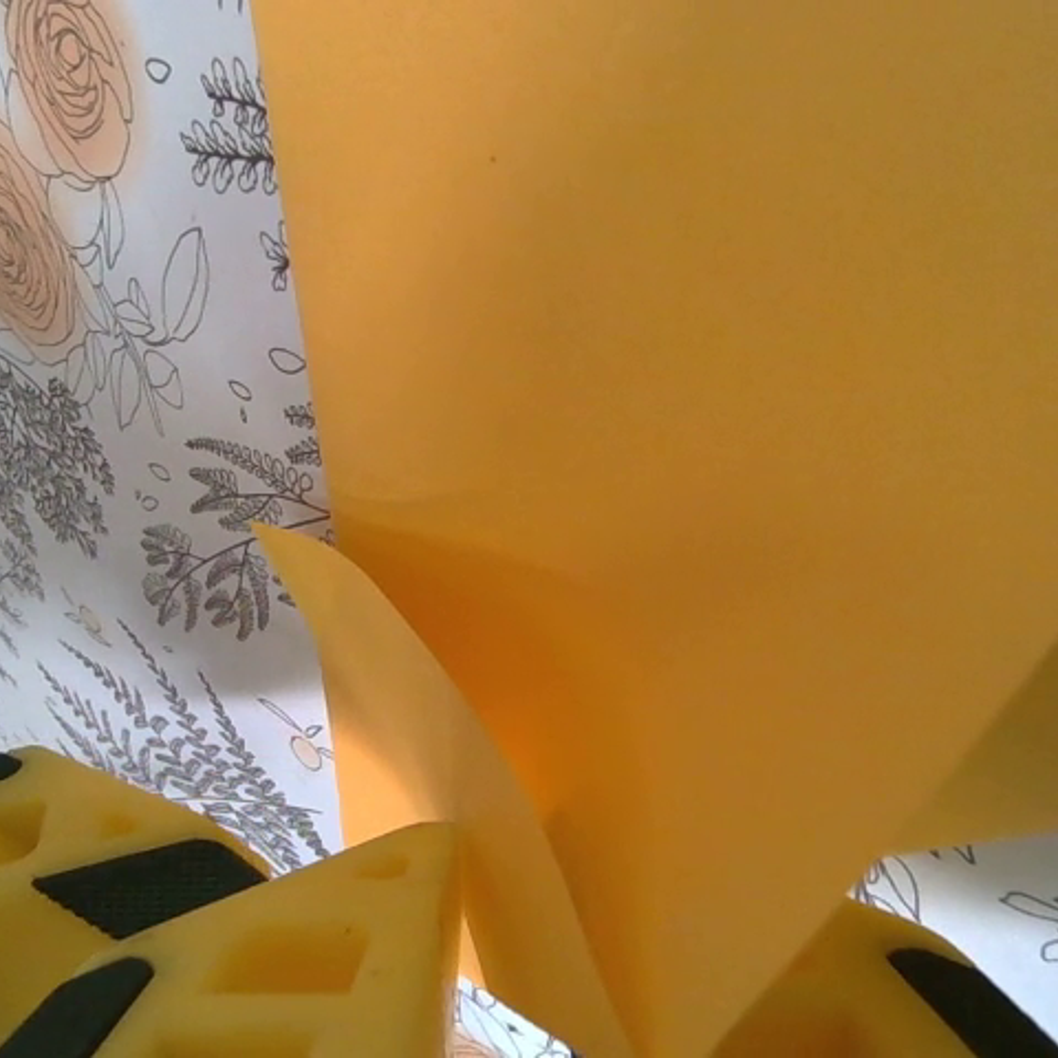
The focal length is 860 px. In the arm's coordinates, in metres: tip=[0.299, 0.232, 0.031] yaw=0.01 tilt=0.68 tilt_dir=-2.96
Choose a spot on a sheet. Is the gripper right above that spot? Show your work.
Sheet: pixel (433, 750)
Where the gripper would land: (515, 856)
Offset right in the picture: about -0.017 m
Offset up in the picture: about 0.001 m
Picture right, in the arm's axes = (cos(yaw), sin(yaw)) = (cos(0.01), sin(0.01)) = (1.000, 0.010)
Picture up, in the arm's axes = (-sin(yaw), cos(yaw)) = (-0.010, 1.000)
Move = offset right * picture right + offset up * picture up = -0.017 * (1.000, 0.010) + 0.001 * (-0.010, 1.000) = (-0.017, 0.001) m
Target = tip + move = (0.299, 0.232) + (-0.017, 0.001) = (0.282, 0.233) m
Distance to move = sqrt((-0.017)^2 + 0.001^2) = 0.017 m
Lined up (within 0.02 m)? 0.017 < 0.02, so yes
